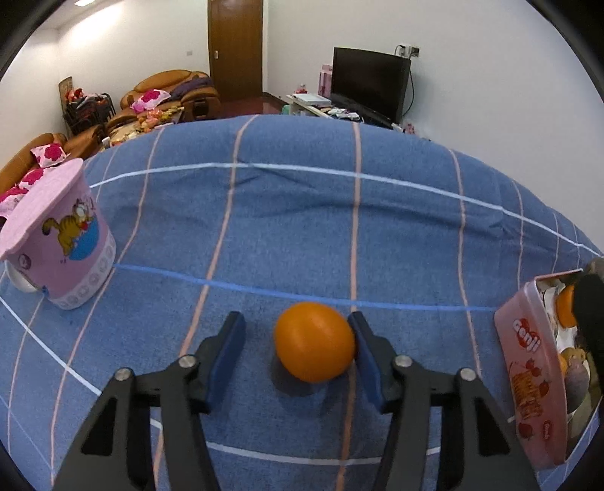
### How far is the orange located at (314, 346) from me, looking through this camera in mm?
92 millimetres.

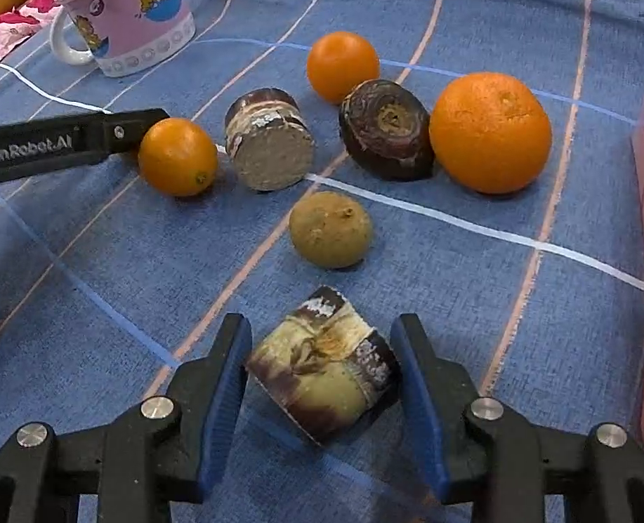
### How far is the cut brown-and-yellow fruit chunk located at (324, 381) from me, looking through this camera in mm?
97 millimetres.

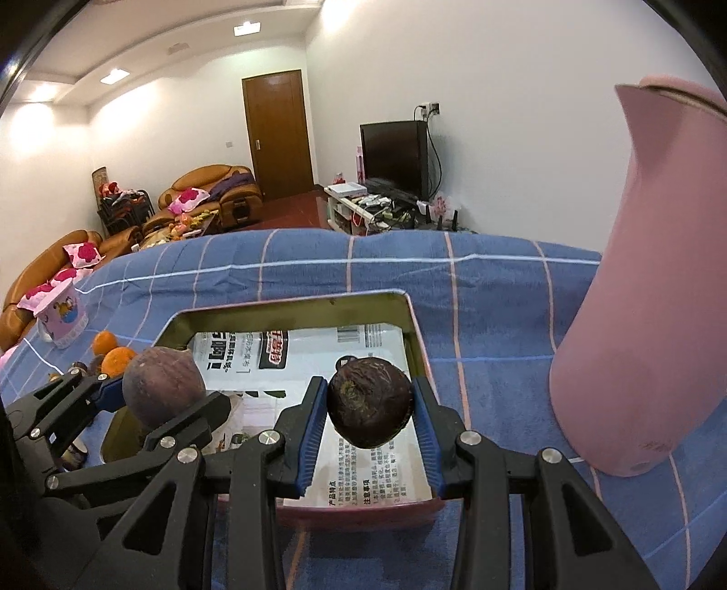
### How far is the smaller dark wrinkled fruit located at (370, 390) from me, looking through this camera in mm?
107 millimetres.

